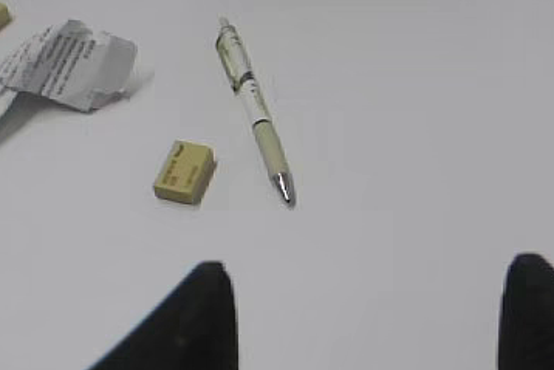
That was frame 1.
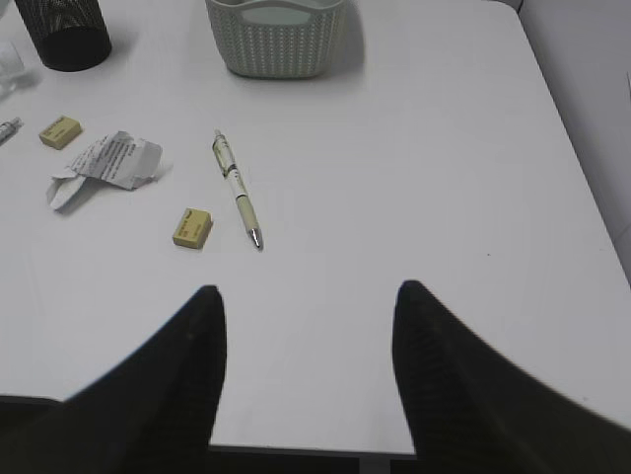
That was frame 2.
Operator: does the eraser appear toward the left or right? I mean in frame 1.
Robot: left
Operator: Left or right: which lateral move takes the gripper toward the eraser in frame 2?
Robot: left
